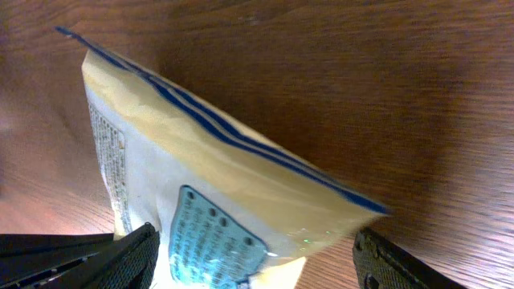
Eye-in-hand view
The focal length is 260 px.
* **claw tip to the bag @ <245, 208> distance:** 1.8 cm
